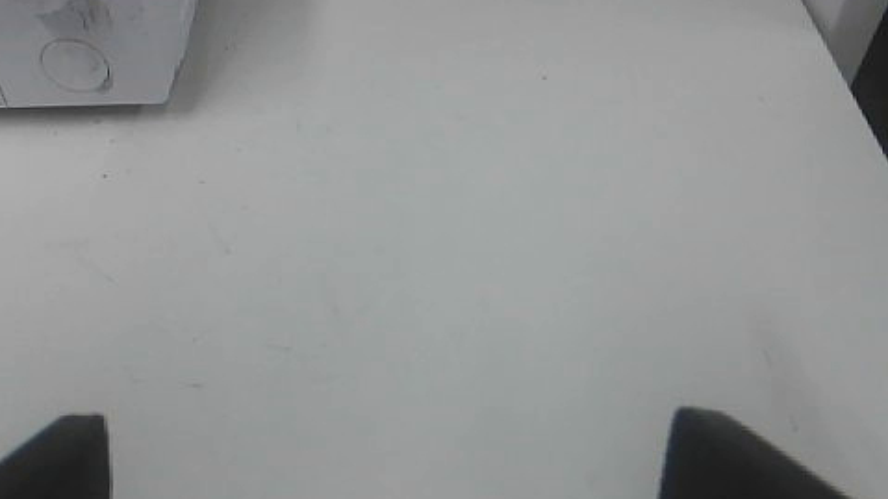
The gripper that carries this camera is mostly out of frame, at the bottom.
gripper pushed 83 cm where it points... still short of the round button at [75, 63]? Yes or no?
no
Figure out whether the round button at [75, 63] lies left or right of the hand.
left
